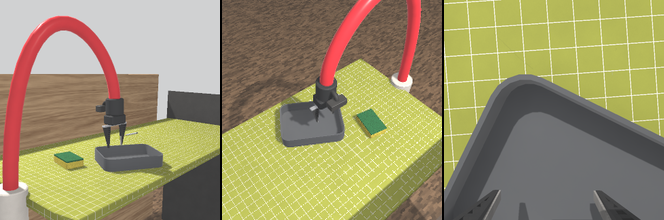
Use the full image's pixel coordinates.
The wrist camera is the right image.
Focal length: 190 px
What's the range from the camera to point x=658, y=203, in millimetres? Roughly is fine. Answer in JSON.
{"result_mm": 188}
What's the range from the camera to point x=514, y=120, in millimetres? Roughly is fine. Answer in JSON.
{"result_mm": 175}
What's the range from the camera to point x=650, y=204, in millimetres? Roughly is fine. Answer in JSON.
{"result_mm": 188}
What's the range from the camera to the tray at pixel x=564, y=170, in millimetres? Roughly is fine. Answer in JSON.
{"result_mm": 181}
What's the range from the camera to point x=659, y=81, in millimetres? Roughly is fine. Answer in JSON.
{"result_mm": 184}
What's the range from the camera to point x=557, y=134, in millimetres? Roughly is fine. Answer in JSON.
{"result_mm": 179}
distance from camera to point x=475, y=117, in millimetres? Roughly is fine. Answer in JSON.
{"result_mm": 176}
